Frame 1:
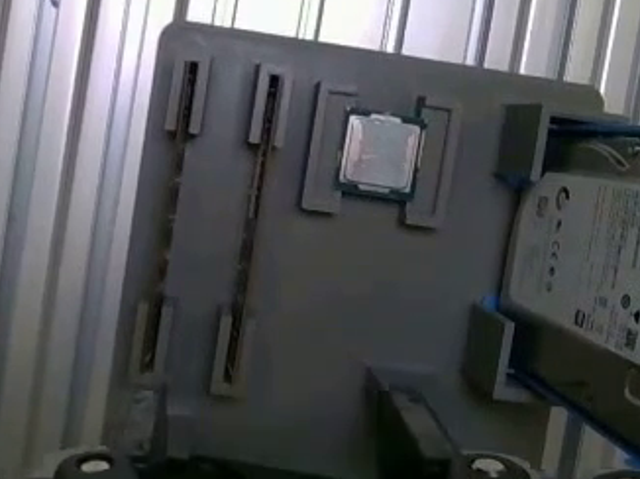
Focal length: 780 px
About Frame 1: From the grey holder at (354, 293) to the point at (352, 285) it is 0.4 cm.
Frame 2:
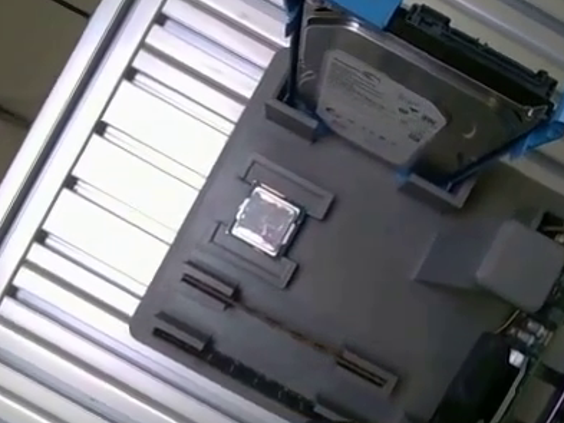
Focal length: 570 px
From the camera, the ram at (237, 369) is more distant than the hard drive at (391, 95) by 8.6 cm.
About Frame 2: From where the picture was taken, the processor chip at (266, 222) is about 34.0 cm away.
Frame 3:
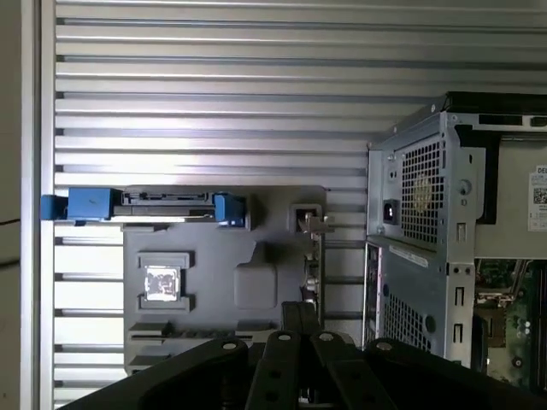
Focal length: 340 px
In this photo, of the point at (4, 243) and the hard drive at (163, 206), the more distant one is the point at (4, 243).
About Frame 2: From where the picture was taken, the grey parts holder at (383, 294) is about 34.7 cm away.
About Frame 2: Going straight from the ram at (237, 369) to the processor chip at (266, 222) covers 9.0 cm.
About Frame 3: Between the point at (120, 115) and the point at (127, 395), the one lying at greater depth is the point at (120, 115).
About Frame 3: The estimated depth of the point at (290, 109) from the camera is 36.3 cm.
